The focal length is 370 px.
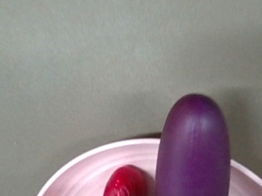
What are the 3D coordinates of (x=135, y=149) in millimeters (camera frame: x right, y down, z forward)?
(3, 33, 232)

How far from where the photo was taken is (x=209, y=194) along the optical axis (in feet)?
0.59

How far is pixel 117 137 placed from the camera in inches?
10.02

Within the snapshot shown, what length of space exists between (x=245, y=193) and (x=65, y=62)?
0.15 metres

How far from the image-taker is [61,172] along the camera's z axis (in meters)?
0.24

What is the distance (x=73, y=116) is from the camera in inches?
10.24

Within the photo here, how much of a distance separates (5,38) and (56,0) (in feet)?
0.15

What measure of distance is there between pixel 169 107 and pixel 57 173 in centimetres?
8.6

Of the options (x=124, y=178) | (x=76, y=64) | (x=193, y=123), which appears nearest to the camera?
(x=193, y=123)

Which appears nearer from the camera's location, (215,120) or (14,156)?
(215,120)

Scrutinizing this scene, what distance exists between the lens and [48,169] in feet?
0.89

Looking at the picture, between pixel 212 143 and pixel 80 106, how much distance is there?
0.11m

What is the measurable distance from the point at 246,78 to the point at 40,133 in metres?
0.15

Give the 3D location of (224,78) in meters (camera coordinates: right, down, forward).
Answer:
(0.059, -0.012, 0.234)

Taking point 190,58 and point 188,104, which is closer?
point 188,104

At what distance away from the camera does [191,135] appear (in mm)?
173

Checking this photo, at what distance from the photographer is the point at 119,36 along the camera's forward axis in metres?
0.25

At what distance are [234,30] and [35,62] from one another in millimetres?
135

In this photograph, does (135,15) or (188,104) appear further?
(135,15)

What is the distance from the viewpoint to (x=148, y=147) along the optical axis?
0.23 m

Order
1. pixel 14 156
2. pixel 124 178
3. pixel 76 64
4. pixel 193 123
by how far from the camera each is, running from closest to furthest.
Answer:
1. pixel 193 123
2. pixel 124 178
3. pixel 76 64
4. pixel 14 156

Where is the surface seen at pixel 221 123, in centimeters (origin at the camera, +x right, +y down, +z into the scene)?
(4.4, 1.3, 17.9)

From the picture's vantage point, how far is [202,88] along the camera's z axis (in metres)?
0.24
